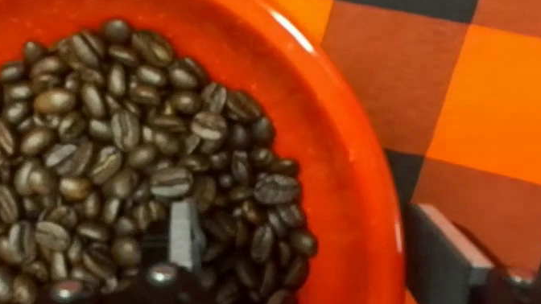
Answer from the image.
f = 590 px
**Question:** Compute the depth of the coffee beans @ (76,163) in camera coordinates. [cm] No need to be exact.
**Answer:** Depth: 17cm.

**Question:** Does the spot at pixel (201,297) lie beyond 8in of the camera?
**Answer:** no

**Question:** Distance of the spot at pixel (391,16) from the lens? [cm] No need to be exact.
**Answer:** About 19cm.

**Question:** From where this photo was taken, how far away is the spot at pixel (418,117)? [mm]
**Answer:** Looks like 191mm.

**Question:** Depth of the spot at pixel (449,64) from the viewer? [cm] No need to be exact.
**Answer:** 19cm.

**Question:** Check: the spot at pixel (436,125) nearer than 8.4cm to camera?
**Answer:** no

